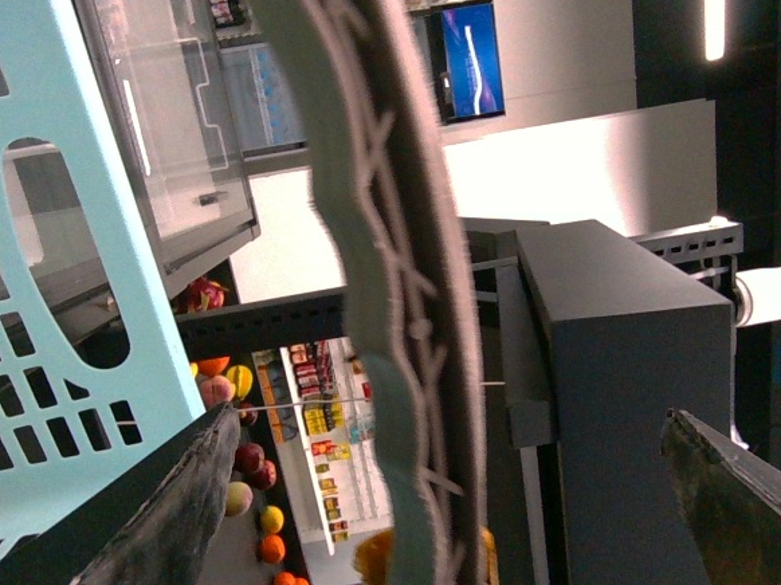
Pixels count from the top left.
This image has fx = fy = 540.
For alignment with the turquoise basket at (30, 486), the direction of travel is left.
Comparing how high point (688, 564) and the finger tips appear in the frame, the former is lower.
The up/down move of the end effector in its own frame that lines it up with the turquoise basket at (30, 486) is 135mm down.
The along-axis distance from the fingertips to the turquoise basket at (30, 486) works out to 105mm.
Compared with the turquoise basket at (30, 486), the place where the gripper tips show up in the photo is higher.
